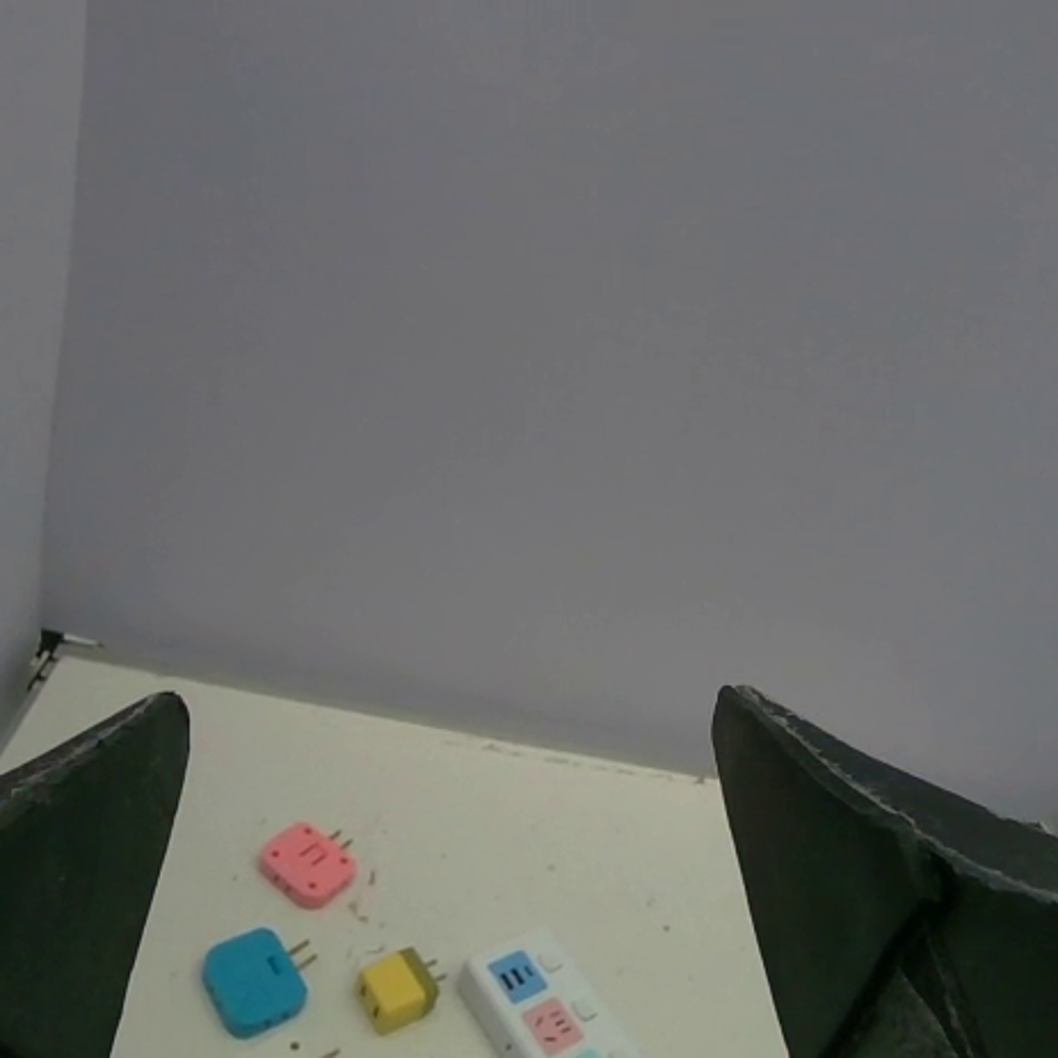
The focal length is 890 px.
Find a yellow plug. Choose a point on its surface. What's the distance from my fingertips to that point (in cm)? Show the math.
Where the fingertips would meet: pixel (454, 703), depth: about 14.8 cm
Yellow plug: pixel (394, 988), depth: about 60.4 cm
Forward = object depth - fingertip depth = 60.4 - 14.8 = 45.6 cm
Right of the fingertips: about -6.7 cm
Down from the fingertips: about 27.1 cm
Straight-line distance = sqrt(forward^2 + right^2 + down^2) = sqrt(45.6^2 + (-6.7)^2 + 27.1^2) = 53.5 cm
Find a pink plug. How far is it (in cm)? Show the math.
Location: (314, 867)
Edges: (282, 834), (339, 890)
Size in pixels = sqrt((339 - 282)^2 + (890 - 834)^2) = 80 px
True size: about 6.4 cm
Depth = focal length * true size / size in pixels = 890 * 6.4 / 80 = 71.2 cm
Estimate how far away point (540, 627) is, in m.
0.890
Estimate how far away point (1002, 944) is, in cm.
6.7
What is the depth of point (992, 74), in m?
0.670
